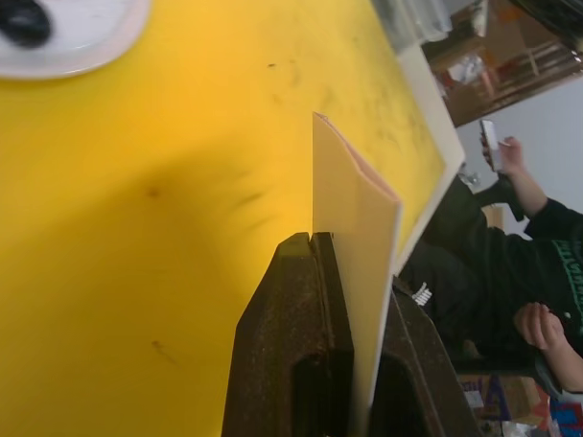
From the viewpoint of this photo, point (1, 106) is 10.0 centimetres away.
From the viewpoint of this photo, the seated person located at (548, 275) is 88.6 centimetres away.
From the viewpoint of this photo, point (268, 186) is 17.6 centimetres away.
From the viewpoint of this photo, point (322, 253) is 7.6 centimetres away.
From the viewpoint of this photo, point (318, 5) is 28.3 centimetres away.
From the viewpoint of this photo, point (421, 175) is 35.8 centimetres away.
